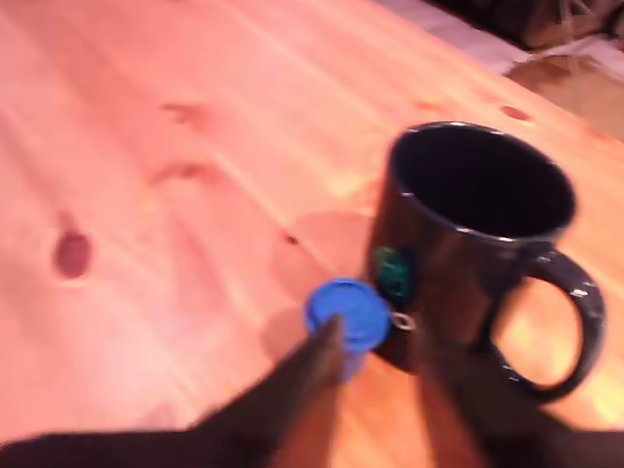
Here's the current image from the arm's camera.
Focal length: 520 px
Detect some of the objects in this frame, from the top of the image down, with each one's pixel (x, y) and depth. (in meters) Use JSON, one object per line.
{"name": "black mug", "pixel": [467, 212], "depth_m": 0.290}
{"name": "blue plastic bottle cap", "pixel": [365, 314], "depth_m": 0.222}

